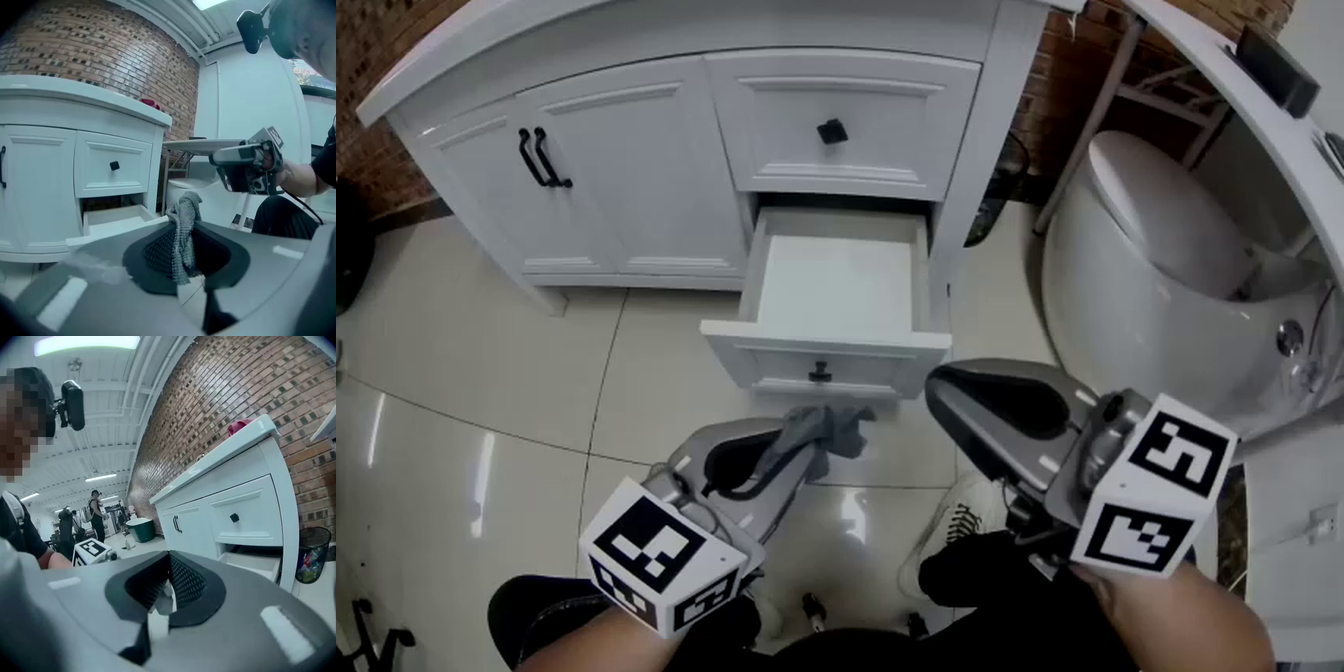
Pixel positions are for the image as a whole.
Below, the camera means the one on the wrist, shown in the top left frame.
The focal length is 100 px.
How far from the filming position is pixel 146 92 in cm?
84.2

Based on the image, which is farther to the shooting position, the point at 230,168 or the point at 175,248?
the point at 230,168

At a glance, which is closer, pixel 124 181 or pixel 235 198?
pixel 124 181

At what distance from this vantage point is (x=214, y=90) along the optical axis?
117.3 cm

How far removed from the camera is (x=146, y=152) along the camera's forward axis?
444 mm

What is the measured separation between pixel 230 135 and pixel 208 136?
277mm

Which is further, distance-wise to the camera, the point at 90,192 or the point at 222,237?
the point at 90,192

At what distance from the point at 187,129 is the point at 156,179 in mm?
1054

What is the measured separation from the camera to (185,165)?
45.67 inches

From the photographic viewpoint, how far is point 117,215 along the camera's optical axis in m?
0.400

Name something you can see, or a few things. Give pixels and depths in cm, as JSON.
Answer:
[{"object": "cloth", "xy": [183, 230], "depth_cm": 8.8}]

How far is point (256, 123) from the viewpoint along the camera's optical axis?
834 mm

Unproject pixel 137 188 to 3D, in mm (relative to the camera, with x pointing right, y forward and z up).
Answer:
(-137, 432, -89)

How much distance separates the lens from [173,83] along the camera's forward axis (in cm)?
102.5

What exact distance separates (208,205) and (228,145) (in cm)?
39.9

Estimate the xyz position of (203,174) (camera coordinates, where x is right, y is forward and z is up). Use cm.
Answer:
(44.6, 120.7, -8.0)

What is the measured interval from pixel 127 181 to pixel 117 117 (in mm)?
258

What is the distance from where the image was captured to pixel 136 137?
1.323ft
